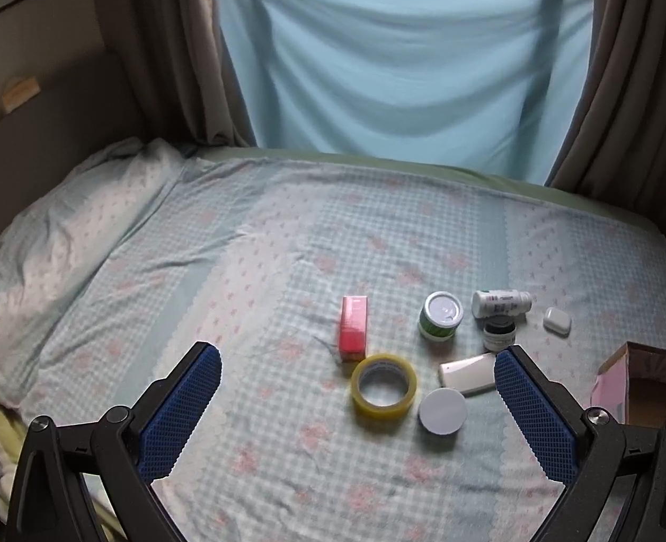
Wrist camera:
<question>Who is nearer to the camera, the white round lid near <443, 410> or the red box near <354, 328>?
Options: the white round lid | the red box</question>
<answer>the white round lid</answer>
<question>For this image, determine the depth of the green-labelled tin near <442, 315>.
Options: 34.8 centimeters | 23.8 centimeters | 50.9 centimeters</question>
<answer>50.9 centimeters</answer>
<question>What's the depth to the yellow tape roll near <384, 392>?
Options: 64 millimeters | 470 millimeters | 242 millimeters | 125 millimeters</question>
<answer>470 millimeters</answer>
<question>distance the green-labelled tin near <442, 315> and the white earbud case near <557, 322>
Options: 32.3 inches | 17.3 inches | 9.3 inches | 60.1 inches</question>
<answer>9.3 inches</answer>
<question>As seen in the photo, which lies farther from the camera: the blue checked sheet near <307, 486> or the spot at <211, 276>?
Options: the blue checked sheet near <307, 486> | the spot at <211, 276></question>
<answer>the spot at <211, 276></answer>
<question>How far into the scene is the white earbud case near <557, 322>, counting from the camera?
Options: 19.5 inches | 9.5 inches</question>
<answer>19.5 inches</answer>
